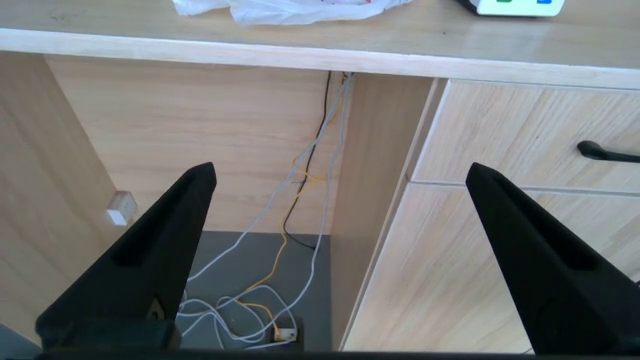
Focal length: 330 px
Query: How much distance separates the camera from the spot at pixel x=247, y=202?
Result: Around 1168 mm.
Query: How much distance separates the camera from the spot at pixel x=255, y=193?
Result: Around 1135 mm.
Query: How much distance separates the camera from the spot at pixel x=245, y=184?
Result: Around 1103 mm.
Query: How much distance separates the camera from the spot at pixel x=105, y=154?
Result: Around 1025 mm.
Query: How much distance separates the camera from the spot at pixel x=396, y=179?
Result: Around 417 mm.
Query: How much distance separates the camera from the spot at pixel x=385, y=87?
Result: Around 488 mm.
